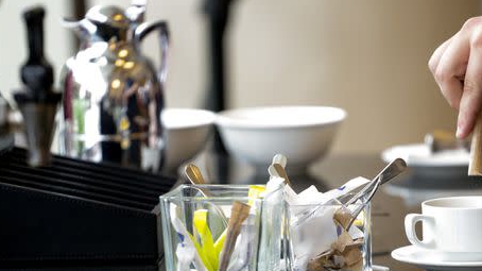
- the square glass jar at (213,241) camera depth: 1.512 metres
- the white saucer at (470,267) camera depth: 1.597 metres
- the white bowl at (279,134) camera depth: 2.293 metres
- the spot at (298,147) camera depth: 2.297 metres
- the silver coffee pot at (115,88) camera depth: 2.036 metres
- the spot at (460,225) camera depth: 1.600 metres
